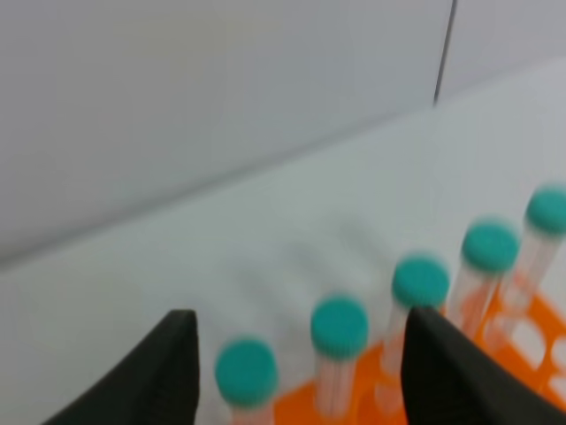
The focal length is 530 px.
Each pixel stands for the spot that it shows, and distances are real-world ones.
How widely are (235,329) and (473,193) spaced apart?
0.783ft

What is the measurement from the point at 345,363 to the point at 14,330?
25.8 centimetres

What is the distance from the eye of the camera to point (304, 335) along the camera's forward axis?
1.202 feet

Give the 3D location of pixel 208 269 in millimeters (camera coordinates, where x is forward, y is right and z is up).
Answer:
(406, -61, -40)

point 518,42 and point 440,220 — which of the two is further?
point 518,42

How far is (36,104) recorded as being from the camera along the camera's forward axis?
1.198ft

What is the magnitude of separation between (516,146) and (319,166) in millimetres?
187

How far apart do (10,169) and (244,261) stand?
17.9 cm

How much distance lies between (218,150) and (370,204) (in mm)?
138

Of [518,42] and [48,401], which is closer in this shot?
[48,401]

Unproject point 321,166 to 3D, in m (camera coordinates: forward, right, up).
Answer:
(0.492, 0.030, 0.046)

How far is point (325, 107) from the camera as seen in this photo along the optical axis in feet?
1.62

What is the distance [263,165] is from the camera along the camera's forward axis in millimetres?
497

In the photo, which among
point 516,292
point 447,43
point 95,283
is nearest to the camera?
point 516,292

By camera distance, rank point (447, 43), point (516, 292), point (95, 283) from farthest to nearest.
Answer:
point (447, 43)
point (95, 283)
point (516, 292)

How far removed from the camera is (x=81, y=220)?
17.21 inches

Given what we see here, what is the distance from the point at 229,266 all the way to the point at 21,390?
15.7cm

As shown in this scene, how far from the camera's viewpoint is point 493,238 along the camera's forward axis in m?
0.24

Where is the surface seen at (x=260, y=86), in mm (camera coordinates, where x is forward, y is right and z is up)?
(443, -23, 107)

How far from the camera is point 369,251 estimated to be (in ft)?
1.37

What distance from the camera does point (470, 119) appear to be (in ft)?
1.78

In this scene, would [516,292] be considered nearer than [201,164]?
Yes

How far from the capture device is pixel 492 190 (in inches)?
18.31
